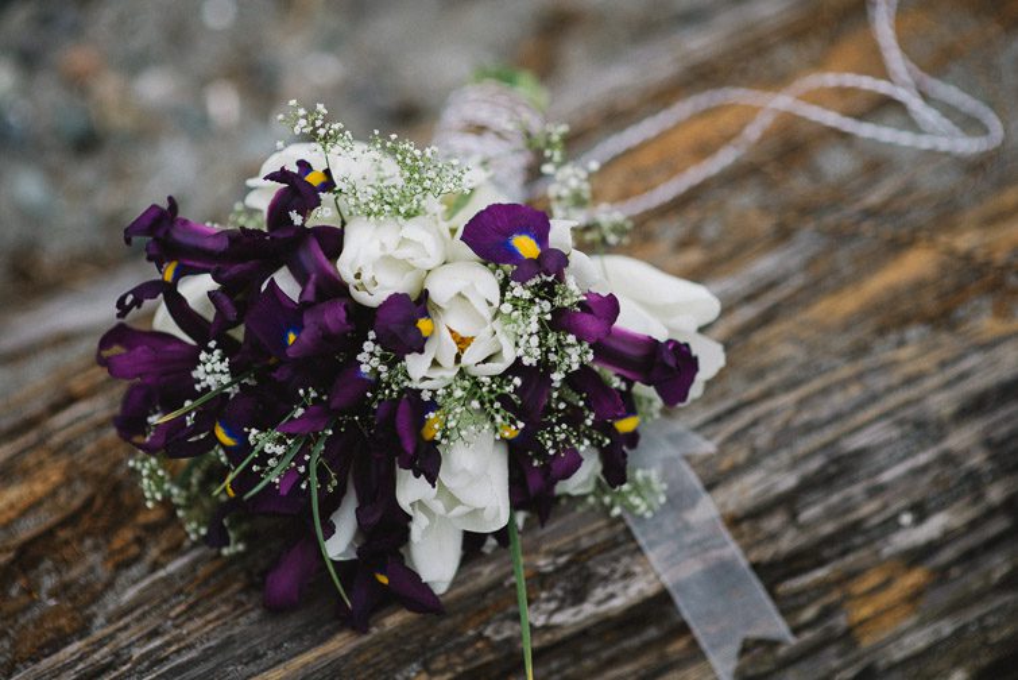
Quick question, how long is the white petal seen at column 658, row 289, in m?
0.058 m.

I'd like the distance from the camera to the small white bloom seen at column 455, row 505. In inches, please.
21.7 in.

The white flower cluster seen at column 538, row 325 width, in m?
0.039 m.

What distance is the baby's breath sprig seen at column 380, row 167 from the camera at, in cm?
54.2 cm.

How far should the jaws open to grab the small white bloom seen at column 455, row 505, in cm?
4.6 cm.

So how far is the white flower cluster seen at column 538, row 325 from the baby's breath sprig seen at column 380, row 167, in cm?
8.9 cm.

